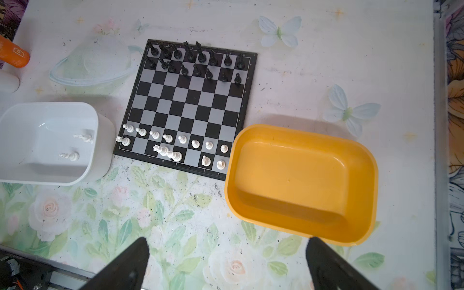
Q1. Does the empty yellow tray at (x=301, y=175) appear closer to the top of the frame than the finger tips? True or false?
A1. True.

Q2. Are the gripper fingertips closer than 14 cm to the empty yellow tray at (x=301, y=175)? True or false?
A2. False.

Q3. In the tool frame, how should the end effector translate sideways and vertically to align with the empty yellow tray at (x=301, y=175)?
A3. Right: 15.6 cm / down: 10.4 cm.

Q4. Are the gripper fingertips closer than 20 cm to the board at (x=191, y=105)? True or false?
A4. False.

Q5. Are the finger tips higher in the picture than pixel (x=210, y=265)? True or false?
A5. True.

